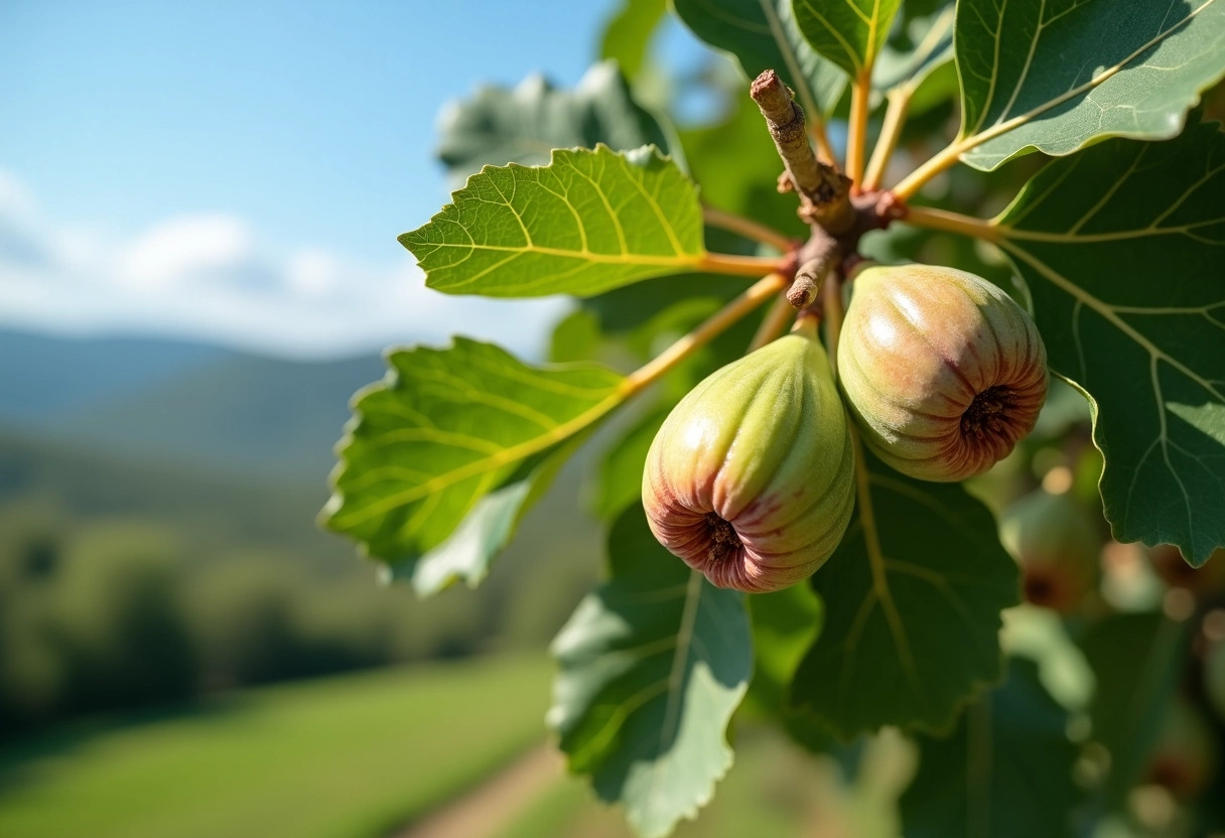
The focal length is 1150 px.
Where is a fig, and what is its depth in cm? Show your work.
Pixel: (755, 469)
Edge pixels: (715, 584), (801, 332)
Apparent span = sqrt((801 - 715)**2 + (584 - 332)**2) = 266 px
Real span ~ 4.9 cm
Depth = focal length * real span / apparent span = 1150 * 4.9 / 266 = 21.2 cm
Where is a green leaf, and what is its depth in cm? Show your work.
Pixel: (563, 227)
Edge pixels: (409, 249), (701, 207)
Apparent span = sqrt((701 - 409)**2 + (249 - 207)**2) = 295 px
Real span ~ 6.5 cm
Depth = focal length * real span / apparent span = 1150 * 6.5 / 295 = 25.3 cm
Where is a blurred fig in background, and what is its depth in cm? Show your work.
Pixel: (1053, 549)
Edge pixels: (1031, 493), (1075, 609)
Apparent span = sqrt((1075 - 1031)**2 + (609 - 493)**2) = 124 px
Real span ~ 4.1 cm
Depth = focal length * real span / apparent span = 1150 * 4.1 / 124 = 38.0 cm
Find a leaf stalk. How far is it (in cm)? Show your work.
Pixel: (703, 333)
Edge pixels: (619, 394), (784, 276)
Apparent span = sqrt((784 - 619)**2 + (394 - 276)**2) = 203 px
Real span ~ 5.1 cm
Depth = focal length * real span / apparent span = 1150 * 5.1 / 203 = 28.9 cm
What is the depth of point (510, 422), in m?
0.314
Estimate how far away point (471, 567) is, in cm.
31.4
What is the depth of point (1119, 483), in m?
0.238
